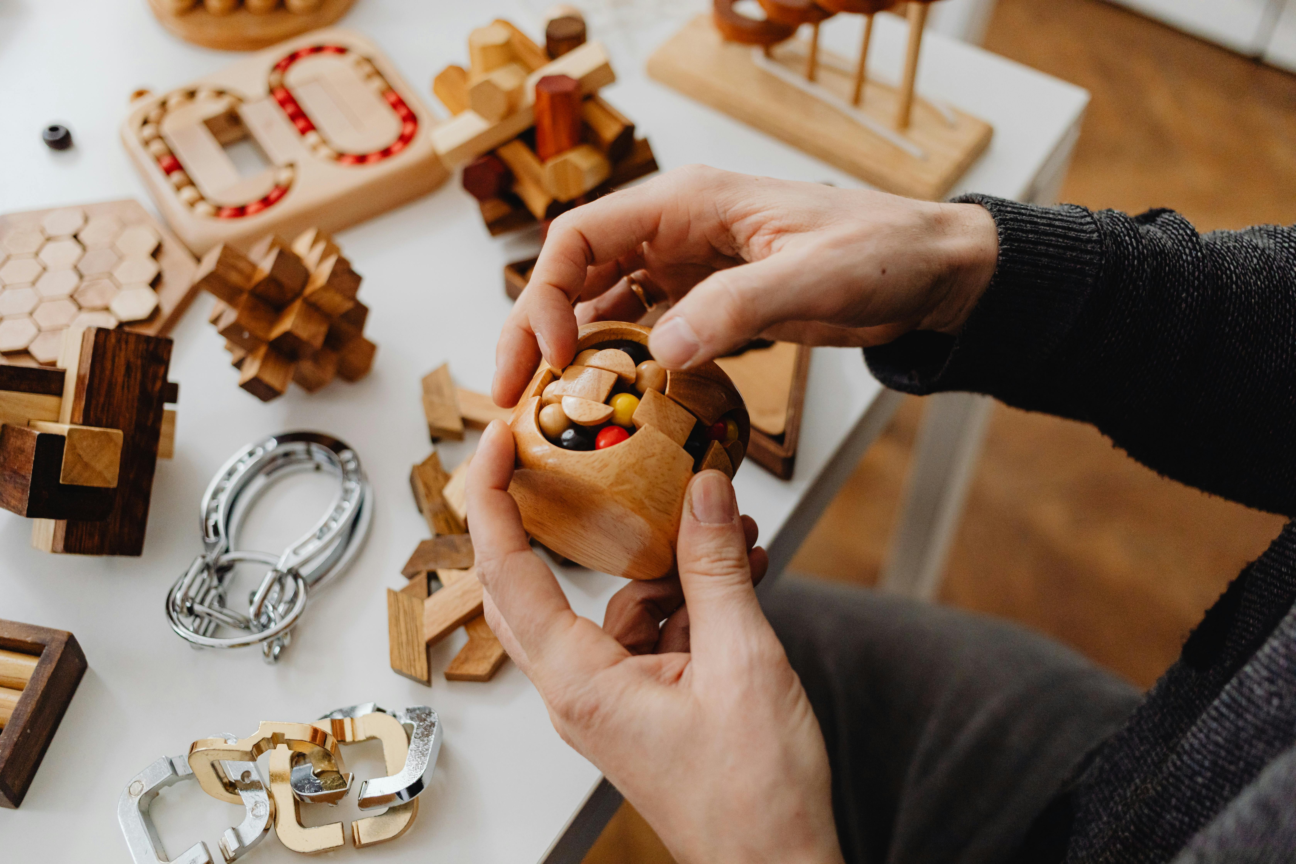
Is it the case that the wooden block at (819, 117) lies farther from the camera than the point at (125, 520)? Return JSON.
=> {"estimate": true}
Tell me how far into the scene the point at (949, 59) sits, measured from the camera. In centimeters, please. Return JSON.
=> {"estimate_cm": 72.7}
What's the distance to the point at (736, 199) from the camera position in centimeters? Return JSON.
=> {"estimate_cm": 48.1}
Check whether the distance from the camera to the point at (710, 712) is below 20cm. Return JSON.
=> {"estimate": false}
